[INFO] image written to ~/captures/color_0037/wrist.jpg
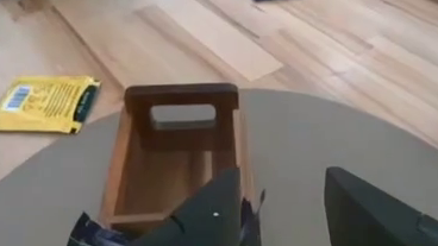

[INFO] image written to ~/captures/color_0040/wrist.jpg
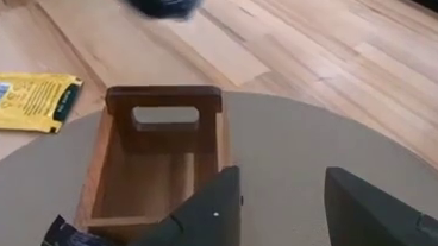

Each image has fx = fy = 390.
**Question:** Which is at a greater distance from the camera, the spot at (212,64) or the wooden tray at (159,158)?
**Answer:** Looks like the spot at (212,64).

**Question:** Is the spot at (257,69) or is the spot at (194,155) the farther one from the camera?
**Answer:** It's the spot at (257,69).

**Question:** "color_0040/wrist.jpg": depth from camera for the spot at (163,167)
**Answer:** 26.3 cm or so.

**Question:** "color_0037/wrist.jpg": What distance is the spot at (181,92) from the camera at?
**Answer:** It's roughly 23.5 cm from the lens.

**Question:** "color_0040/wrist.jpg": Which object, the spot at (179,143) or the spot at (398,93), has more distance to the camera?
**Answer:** It's the spot at (398,93).

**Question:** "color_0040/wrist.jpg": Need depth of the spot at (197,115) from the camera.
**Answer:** About 25.4 cm.

